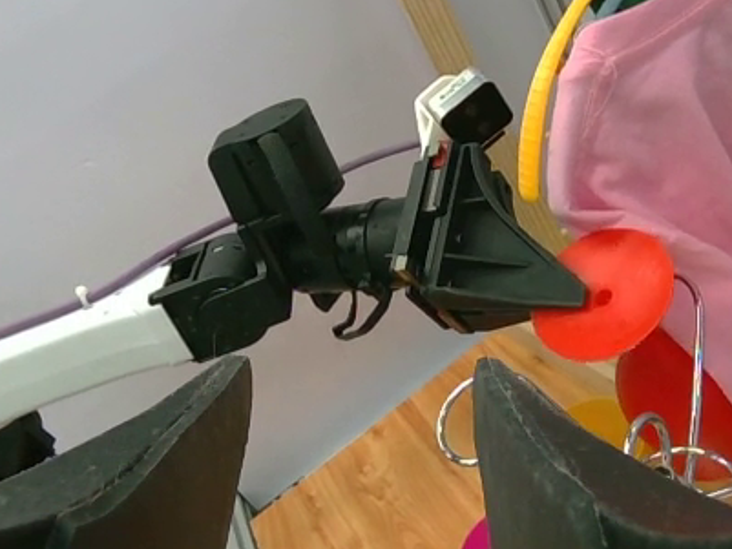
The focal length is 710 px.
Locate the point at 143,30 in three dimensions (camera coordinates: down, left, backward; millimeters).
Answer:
(-267, 242, -782)

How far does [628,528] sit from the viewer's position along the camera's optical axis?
6.1 centimetres

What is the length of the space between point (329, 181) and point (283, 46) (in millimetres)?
452

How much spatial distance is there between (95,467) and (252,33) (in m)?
0.80

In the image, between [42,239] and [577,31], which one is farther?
[42,239]

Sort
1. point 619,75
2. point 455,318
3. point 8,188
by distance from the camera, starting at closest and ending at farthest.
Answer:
point 619,75 < point 455,318 < point 8,188

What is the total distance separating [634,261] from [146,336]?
12.18 inches

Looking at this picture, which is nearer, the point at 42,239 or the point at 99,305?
the point at 99,305

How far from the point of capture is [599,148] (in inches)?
13.17

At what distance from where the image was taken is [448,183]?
412 millimetres

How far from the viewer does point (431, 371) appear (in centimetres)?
105.1

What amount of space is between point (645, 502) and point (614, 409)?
50.9 cm

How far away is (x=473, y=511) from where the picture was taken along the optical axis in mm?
753

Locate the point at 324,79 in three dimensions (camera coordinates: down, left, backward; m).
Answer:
(-0.236, 0.050, -0.863)

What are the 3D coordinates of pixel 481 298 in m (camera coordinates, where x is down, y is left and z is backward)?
(0.013, -0.061, -0.375)

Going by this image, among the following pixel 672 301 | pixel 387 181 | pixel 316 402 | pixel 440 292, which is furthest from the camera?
pixel 316 402

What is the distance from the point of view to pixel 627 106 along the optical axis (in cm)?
33.0

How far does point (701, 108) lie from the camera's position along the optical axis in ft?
1.13

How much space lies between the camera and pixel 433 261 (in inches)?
15.51

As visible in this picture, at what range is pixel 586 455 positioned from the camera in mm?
92

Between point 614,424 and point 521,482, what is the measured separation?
1.621 feet

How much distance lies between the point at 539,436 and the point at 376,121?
0.83 meters

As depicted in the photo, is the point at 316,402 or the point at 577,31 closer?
the point at 577,31
